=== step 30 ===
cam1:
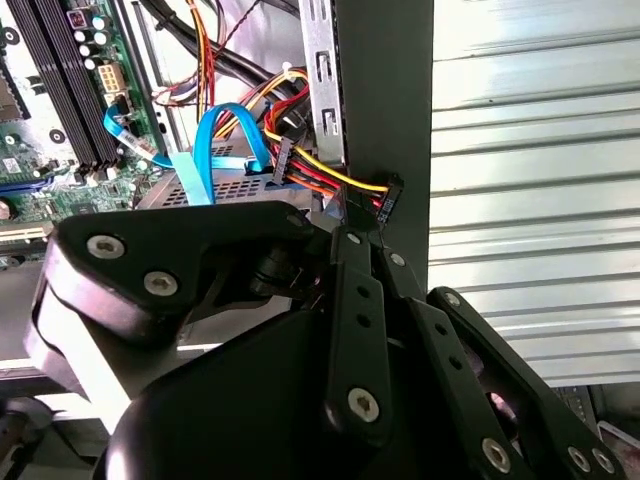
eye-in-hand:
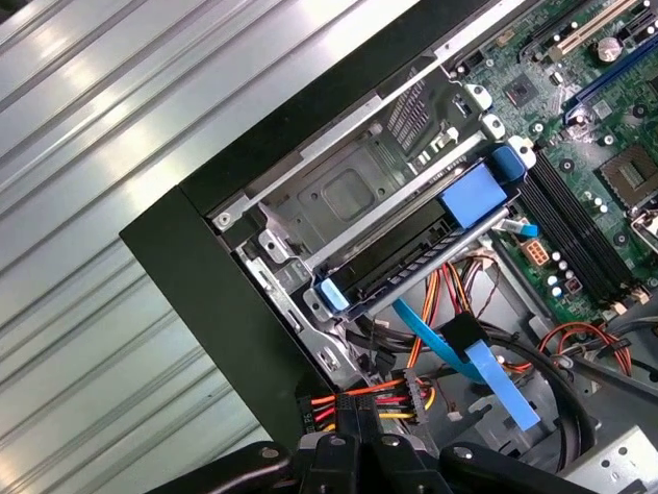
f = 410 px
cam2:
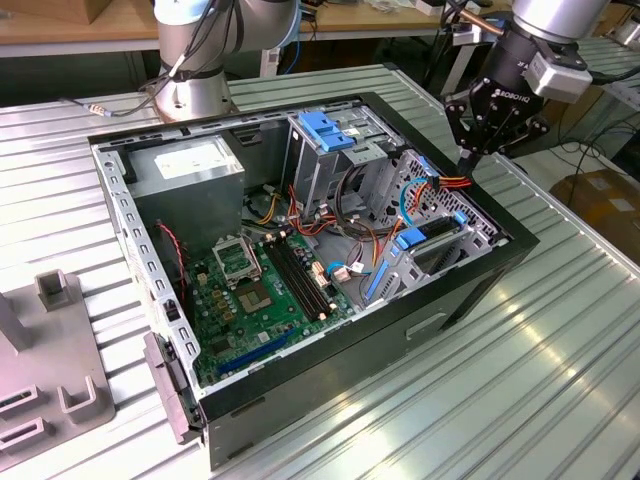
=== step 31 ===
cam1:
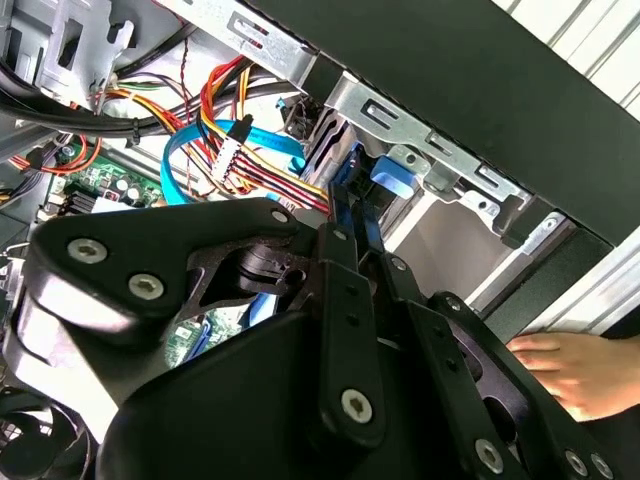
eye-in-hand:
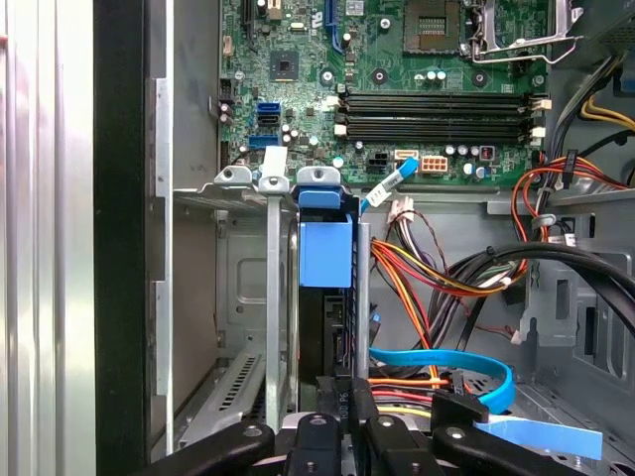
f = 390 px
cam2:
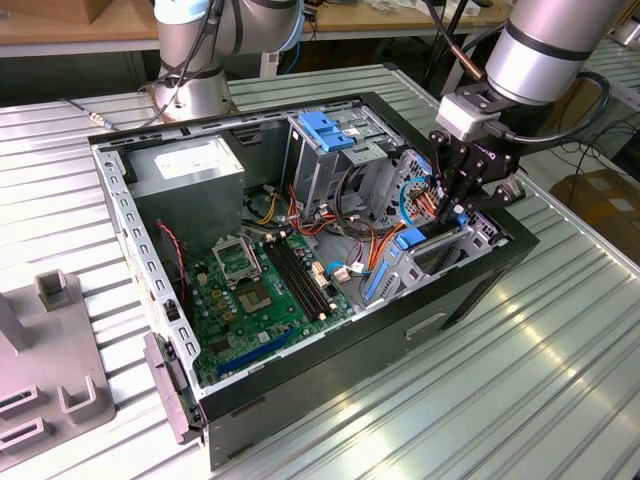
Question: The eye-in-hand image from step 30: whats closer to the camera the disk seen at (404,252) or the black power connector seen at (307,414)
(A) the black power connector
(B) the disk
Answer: A

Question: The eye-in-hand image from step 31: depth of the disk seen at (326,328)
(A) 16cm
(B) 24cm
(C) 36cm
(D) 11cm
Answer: A

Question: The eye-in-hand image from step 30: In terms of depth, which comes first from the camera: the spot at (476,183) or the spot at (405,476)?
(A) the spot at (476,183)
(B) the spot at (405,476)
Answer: B

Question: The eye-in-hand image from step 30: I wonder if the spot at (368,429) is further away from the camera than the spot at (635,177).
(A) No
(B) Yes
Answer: A

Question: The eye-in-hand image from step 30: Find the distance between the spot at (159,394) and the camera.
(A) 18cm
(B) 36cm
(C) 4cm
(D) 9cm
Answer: B

